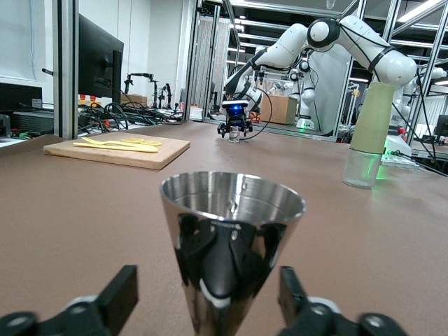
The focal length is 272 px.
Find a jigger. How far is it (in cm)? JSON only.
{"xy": [231, 245], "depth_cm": 6.9}
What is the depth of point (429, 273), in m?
0.284
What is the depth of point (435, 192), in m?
0.672
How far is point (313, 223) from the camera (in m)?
0.378
